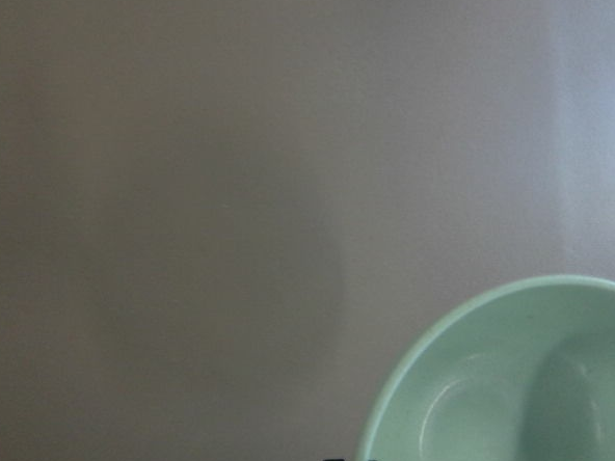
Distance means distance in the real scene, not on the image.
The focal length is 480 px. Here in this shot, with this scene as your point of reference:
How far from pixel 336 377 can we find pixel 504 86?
0.237 meters

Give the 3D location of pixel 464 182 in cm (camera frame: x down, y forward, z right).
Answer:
(-3.3, 32.8, 10.7)

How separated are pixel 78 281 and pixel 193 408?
88 mm

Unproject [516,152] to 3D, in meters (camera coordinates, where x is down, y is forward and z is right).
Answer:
(-0.057, 0.346, 0.151)

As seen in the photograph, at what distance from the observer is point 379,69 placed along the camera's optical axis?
31.2cm

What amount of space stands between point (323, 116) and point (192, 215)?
0.328ft

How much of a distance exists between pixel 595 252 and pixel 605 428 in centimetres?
21.0

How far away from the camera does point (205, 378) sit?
258 mm

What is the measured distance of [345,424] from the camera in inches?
11.13

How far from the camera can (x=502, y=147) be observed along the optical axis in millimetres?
342

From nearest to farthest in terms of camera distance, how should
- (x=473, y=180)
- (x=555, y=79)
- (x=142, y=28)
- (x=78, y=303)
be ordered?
(x=78, y=303), (x=142, y=28), (x=473, y=180), (x=555, y=79)

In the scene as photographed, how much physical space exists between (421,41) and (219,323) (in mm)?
227

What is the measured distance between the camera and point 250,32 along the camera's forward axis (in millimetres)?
284

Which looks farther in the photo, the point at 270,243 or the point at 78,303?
the point at 270,243

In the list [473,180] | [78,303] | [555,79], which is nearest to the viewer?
[78,303]

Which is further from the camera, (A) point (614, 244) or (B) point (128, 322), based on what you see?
(A) point (614, 244)

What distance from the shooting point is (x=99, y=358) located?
24.1cm

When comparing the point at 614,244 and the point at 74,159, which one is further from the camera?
the point at 614,244

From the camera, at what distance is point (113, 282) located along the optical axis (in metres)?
0.247

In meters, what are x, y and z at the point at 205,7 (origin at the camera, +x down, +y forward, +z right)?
(-0.127, 0.275, -0.058)

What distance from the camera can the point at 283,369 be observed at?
0.896 ft

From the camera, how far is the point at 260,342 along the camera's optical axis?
0.270m

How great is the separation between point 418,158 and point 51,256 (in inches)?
8.70
